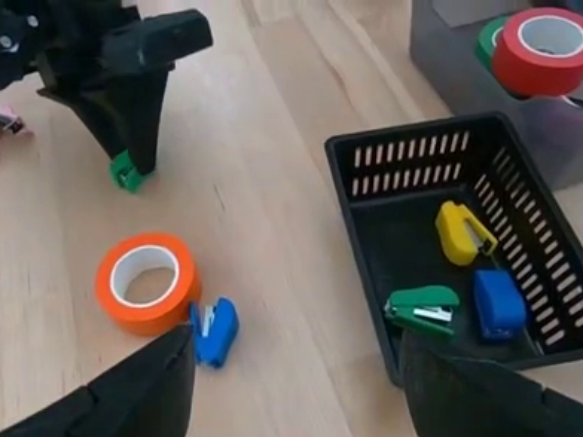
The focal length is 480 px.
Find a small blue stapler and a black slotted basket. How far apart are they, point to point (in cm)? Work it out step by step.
Small blue stapler: pixel (214, 330), depth ~ 27.6 cm
Black slotted basket: pixel (556, 275), depth ~ 25.4 cm
Offset in the image plane ~ 18.6 cm
Depth offset = 27.6 - 25.4 = 2.2 cm
Straight-line distance = sqrt(offset in the image plane**2 + depth offset**2) = sqrt(18.6**2 + 2.2**2) = 18.7 cm
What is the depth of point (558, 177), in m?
0.306
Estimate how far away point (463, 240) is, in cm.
29.0
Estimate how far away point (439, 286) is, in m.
0.295
